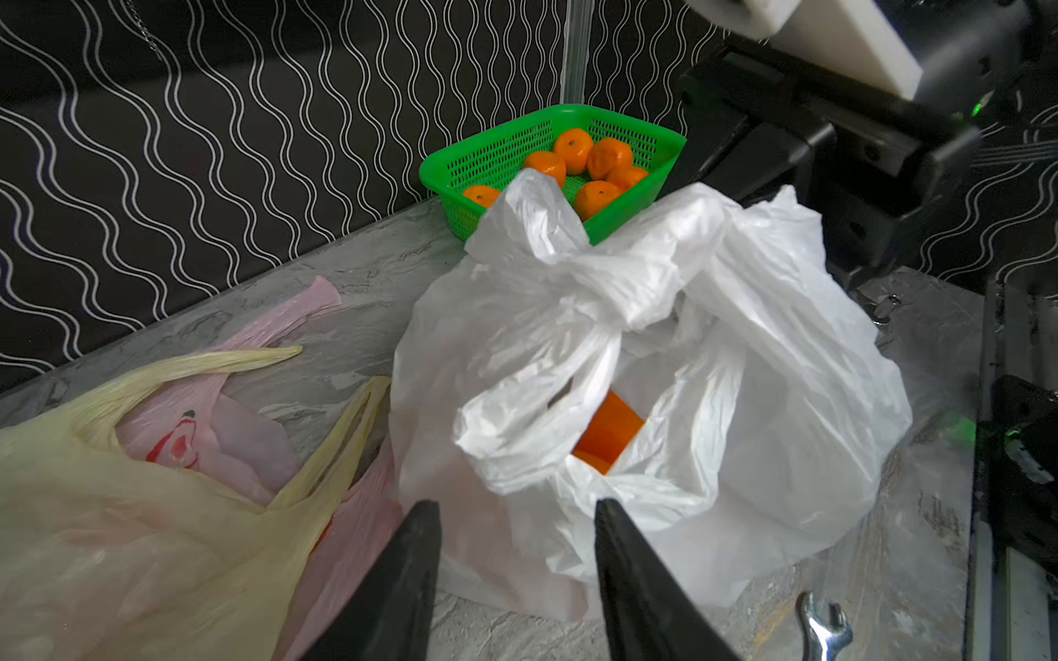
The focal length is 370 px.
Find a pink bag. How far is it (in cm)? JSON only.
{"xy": [189, 428], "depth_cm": 33.7}
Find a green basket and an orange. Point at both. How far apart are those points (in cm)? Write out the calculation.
Green basket: pixel (486, 159), depth ≈ 58.9 cm
Orange: pixel (575, 143), depth ≈ 65.2 cm
Gap in the image plane ≈ 15.8 cm
Depth gap = 65.2 − 58.9 = 6.3 cm
Straight-line distance = √(gap in the image plane² + depth gap²) = √(15.8² + 6.3²) = 17.0 cm
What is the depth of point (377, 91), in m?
0.540
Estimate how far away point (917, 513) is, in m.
0.304
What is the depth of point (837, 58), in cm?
12.2
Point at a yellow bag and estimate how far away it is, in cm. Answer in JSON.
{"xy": [149, 565], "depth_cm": 23.1}
